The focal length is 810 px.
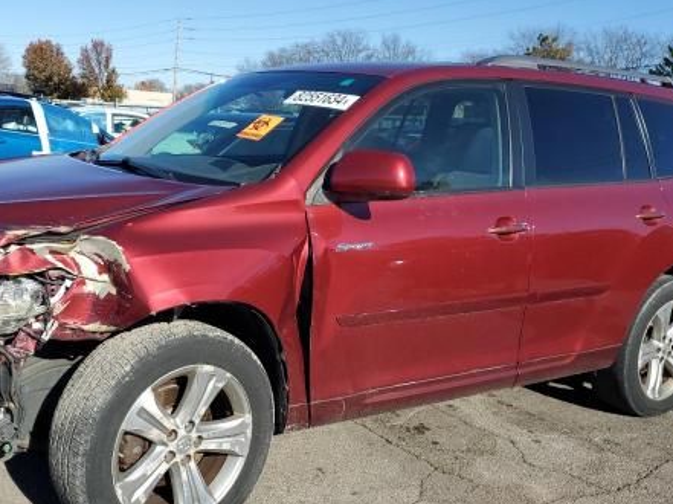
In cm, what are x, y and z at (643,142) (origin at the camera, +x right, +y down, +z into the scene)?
(171, -61, 465)

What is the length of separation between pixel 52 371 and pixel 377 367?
4.42ft

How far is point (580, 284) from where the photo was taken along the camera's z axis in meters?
4.16

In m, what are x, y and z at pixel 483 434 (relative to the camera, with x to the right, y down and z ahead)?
(0.79, 0.98, 4.40)

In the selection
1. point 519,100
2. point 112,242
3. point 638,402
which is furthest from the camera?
point 638,402

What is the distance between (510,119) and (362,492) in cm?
190

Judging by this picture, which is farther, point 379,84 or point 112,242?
point 379,84

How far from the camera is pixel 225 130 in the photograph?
3753 millimetres

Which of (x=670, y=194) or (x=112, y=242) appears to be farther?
(x=670, y=194)

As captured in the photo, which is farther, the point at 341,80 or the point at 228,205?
the point at 341,80

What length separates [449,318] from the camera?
363 centimetres

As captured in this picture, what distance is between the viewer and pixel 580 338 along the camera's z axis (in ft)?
14.1

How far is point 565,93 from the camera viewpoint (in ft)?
14.2

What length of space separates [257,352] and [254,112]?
3.93 ft

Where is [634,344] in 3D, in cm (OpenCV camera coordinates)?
(165, 52, 463)

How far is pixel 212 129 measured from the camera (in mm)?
3853

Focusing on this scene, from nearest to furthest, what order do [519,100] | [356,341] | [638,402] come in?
[356,341] < [519,100] < [638,402]

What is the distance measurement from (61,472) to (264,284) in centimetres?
98

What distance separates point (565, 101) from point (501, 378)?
4.86 ft

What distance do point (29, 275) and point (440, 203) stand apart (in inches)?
69.6

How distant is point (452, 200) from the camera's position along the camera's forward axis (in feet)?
11.9

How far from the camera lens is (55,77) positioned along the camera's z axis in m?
56.2

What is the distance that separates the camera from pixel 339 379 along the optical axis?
3355 mm
